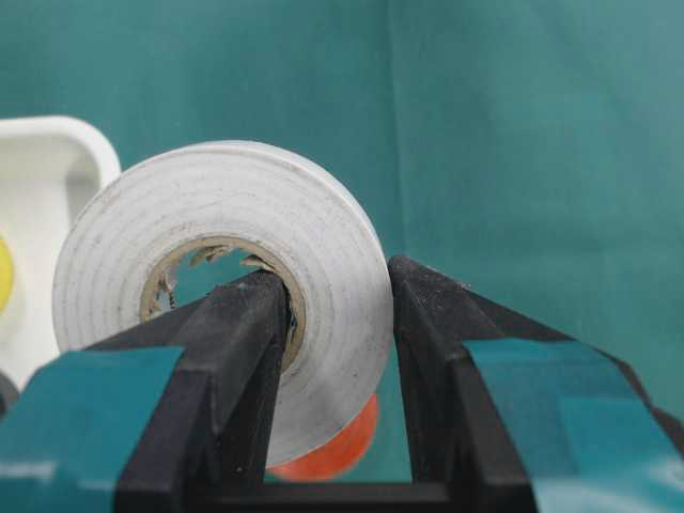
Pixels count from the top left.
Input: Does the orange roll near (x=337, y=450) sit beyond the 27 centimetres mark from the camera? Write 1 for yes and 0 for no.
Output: 1
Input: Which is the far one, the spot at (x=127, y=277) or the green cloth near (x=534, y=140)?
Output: The green cloth near (x=534, y=140).
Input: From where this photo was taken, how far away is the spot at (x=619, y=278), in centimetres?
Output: About 37.8 centimetres.
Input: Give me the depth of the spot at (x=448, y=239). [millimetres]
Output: About 379 millimetres.
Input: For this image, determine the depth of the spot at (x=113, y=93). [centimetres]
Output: About 38.3 centimetres.
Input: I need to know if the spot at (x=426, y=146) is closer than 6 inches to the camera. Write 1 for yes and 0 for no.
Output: 0
